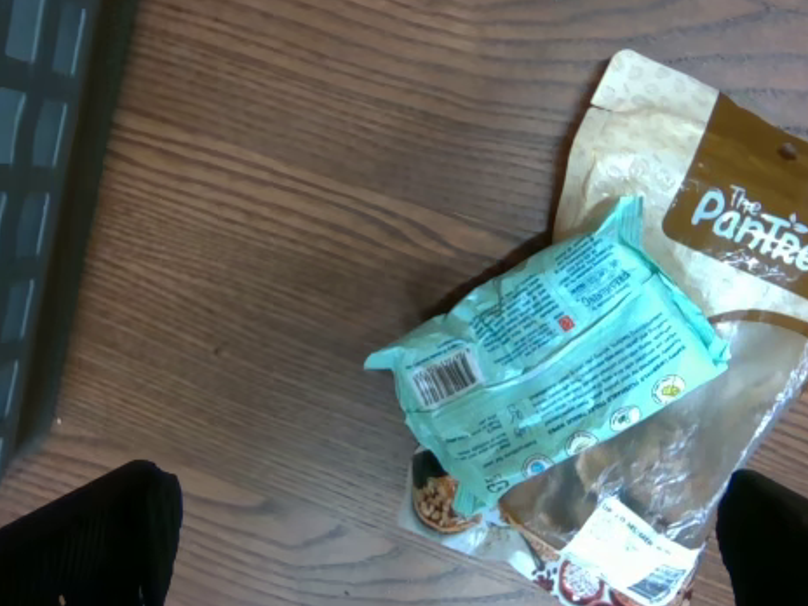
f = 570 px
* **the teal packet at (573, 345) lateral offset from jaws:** 5.0 cm to the right
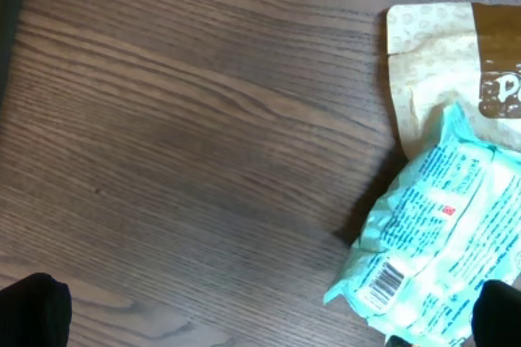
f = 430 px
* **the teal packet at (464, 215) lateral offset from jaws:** 9.9 cm to the right
